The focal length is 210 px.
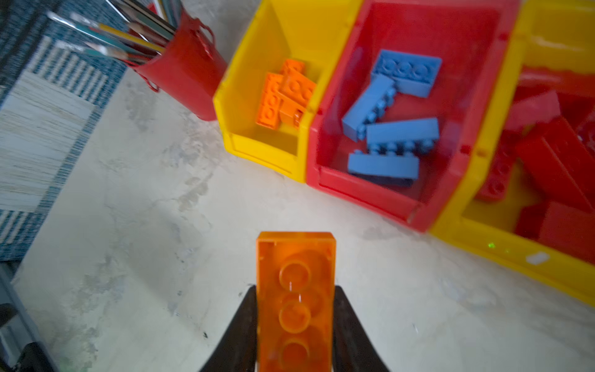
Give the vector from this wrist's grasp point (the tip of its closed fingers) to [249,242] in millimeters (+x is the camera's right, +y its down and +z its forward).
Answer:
(-56, 20, 173)

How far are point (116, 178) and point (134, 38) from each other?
0.817ft

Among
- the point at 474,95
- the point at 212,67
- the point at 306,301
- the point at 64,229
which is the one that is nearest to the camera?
the point at 306,301

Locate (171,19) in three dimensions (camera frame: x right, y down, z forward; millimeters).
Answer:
(-134, -168, 229)

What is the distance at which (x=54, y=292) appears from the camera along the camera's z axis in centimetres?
36.2

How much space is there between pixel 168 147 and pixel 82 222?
0.710ft

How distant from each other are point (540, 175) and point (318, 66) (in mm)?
251

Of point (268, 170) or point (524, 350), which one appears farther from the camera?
point (268, 170)

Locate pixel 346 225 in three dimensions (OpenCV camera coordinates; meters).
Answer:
(0.059, 0.045, 0.235)

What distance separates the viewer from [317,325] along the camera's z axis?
0.263 ft

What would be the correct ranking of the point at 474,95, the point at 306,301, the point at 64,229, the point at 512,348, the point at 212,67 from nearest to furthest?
1. the point at 306,301
2. the point at 474,95
3. the point at 512,348
4. the point at 212,67
5. the point at 64,229

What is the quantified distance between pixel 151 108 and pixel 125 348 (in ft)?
1.19

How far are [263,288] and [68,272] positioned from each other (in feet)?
1.59

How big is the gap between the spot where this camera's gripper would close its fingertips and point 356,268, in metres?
0.15

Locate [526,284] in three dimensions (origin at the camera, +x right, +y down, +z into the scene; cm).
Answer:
(19.8, 8.1, 17.8)

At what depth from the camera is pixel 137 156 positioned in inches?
14.83

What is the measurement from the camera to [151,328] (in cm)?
28.4

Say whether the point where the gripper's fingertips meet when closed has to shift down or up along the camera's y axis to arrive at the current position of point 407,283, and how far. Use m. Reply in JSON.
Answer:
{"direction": "down", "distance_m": 0.041}

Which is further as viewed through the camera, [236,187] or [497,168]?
[236,187]

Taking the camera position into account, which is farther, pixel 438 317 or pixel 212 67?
pixel 212 67

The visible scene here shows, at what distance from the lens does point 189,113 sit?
35.8 centimetres

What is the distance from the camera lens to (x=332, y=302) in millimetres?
81

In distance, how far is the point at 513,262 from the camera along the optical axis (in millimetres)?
157

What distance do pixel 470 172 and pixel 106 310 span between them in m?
0.48

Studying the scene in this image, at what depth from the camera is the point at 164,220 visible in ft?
1.05

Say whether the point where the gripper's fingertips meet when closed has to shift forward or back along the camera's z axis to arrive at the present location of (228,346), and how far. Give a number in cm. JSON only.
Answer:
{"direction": "back", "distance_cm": 3.1}

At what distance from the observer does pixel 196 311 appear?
0.882 feet
